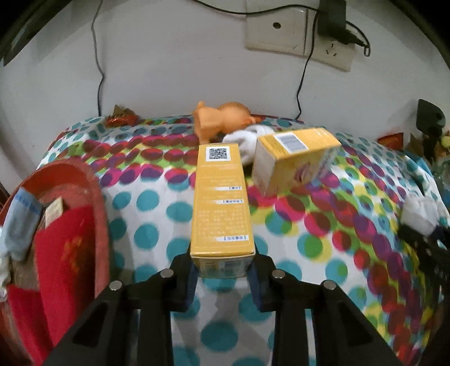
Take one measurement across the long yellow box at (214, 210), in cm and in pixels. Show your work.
True size ~ 2.9 cm
Opposite edges: (193, 210), (249, 210)
Size in pixels = 249 - 193 = 56 px
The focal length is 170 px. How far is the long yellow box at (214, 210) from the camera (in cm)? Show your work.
Depth = focal length * true size / size in pixels = 170 * 2.9 / 56 = 8.8 cm
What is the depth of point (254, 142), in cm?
14.9
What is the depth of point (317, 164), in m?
0.149
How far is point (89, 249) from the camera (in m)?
0.083
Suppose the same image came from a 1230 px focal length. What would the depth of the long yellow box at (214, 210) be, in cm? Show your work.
Depth = focal length * true size / size in pixels = 1230 * 2.9 / 56 = 63.7 cm
